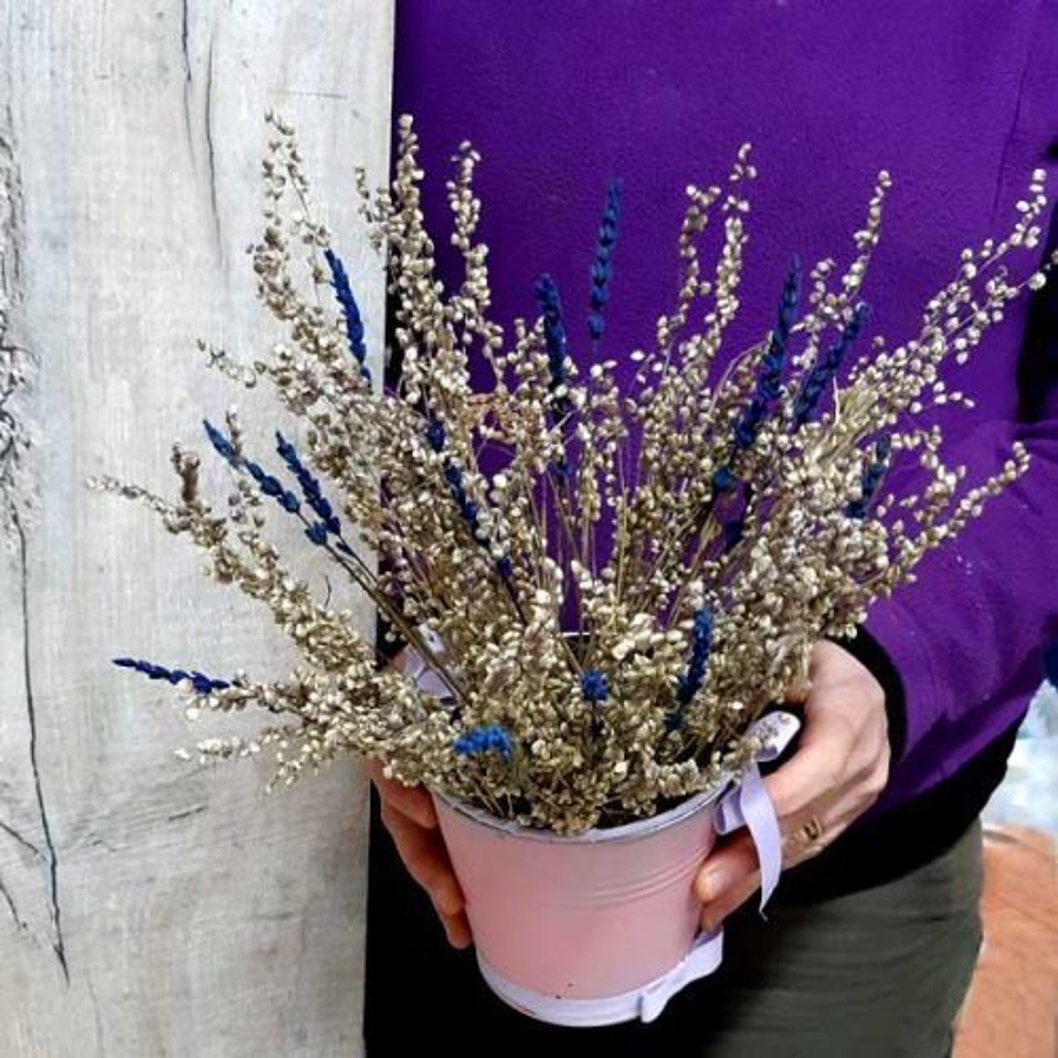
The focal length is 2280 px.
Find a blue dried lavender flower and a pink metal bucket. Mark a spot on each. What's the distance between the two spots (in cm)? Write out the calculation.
Blue dried lavender flower: at (771, 365), depth ≈ 78.5 cm
Pink metal bucket: at (604, 900), depth ≈ 89.5 cm
Gap in the image plane ≈ 21.0 cm
Depth gap = 89.5 - 78.5 = 11.0 cm
Total distance = √(gap in the image plane² + depth gap²) = √(21.0² + 11.0²) = 23.7 cm
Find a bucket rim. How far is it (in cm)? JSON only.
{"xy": [593, 832], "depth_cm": 86.6}
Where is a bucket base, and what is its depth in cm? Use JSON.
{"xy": [614, 1004], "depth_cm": 93.6}
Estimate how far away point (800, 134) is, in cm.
98.3
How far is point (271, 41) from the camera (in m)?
0.971
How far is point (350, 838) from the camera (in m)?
1.061
